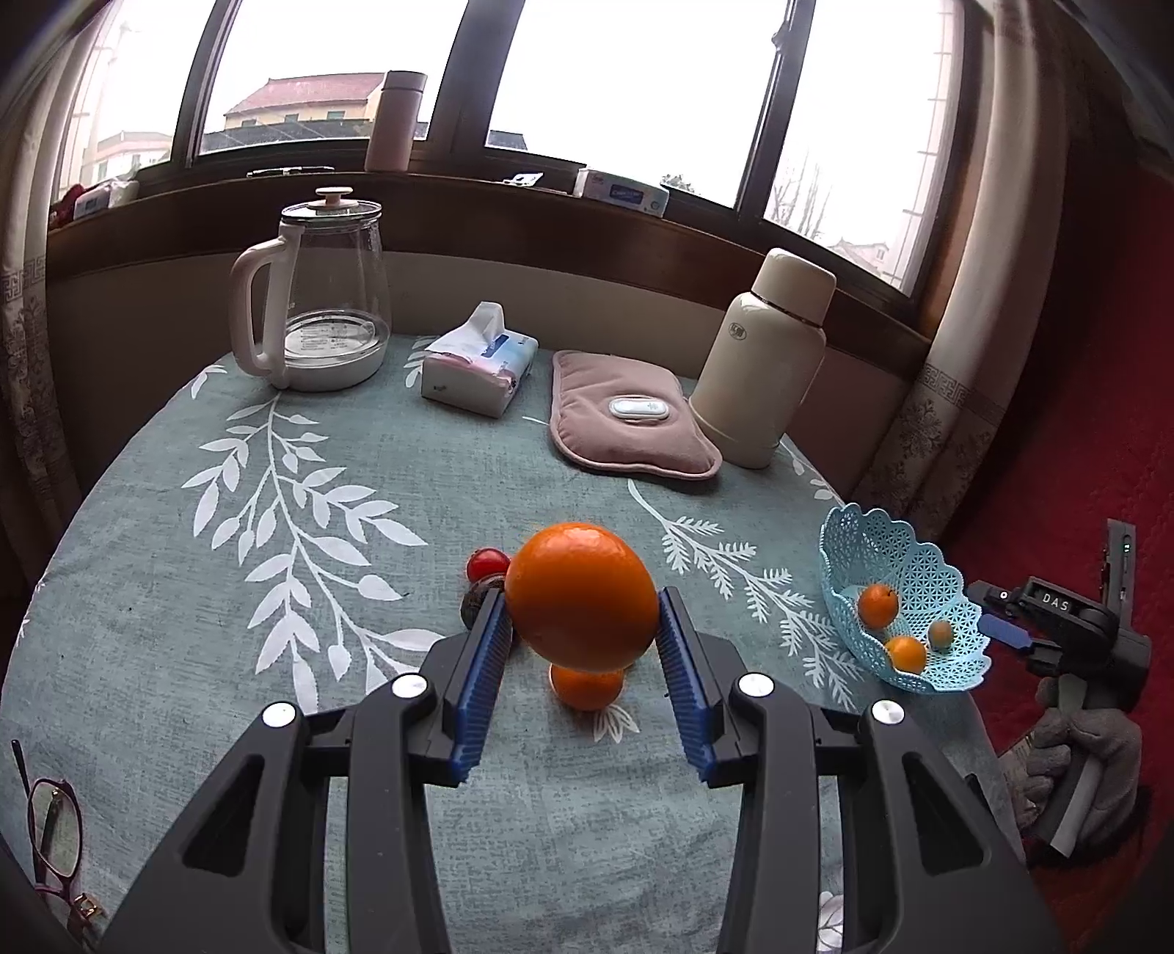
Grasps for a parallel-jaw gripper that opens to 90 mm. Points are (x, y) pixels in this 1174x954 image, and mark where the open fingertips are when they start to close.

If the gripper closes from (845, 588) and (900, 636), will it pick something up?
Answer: Yes

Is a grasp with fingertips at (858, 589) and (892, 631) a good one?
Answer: Yes

